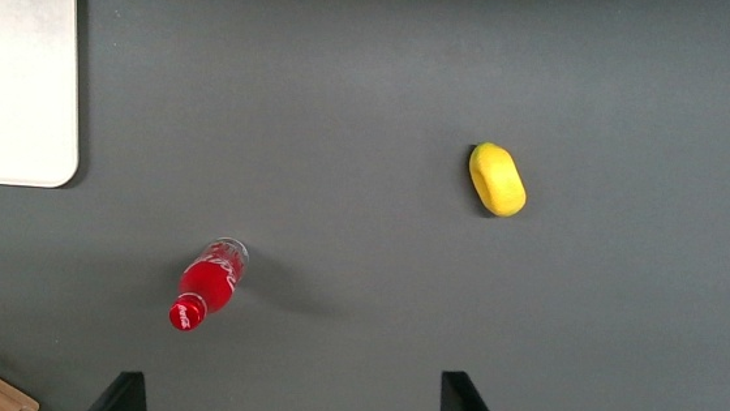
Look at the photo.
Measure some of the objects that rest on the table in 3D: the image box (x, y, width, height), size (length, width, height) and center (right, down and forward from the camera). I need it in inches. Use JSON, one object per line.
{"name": "red Coca-Cola bottle", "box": [169, 237, 80, 94], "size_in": [1.9, 1.6, 7.5], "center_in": [-5.9, 2.7, 19.7]}
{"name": "yellow mango", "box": [469, 142, 58, 75], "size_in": [3.2, 1.7, 2.1], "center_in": [5.7, -1.2, 22.9]}

